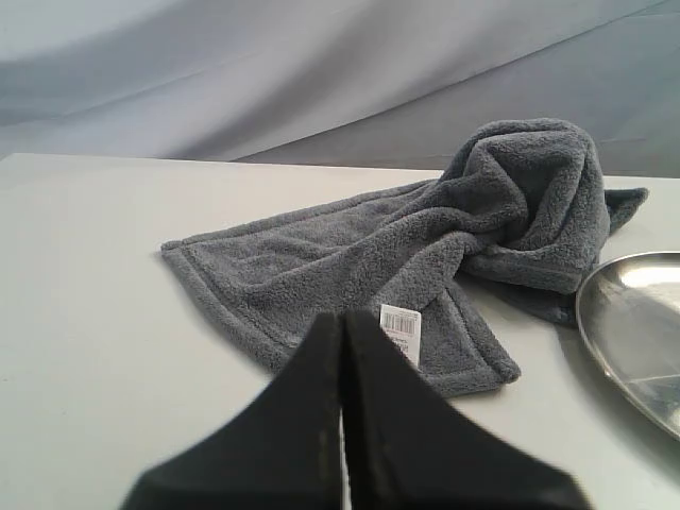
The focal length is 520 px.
Quick one: depth of the white tag located at (401, 324)?
A: 40.3cm B: 22.6cm C: 71.8cm
A
Point (271, 72) or point (293, 238), farther from camera?
A: point (293, 238) B: point (271, 72)
B
Depth to point (146, 316), please.
A: 88.0cm B: 10.6cm C: 21.4cm D: 43.4cm
D
Estimate the camera's range to point (479, 395).
A: 17.9cm B: 8.9cm C: 35.7cm D: 4.5cm
C
Estimate the camera's range to point (514, 146).
A: 108.1cm B: 43.5cm C: 68.6cm
B
How far back from the lens is point (515, 102)?
A: 152.2cm B: 217.0cm C: 106.8cm D: 74.9cm
C
Could you estimate how far point (123, 349) is from the camera?
A: 20.4cm B: 78.8cm C: 40.0cm
C
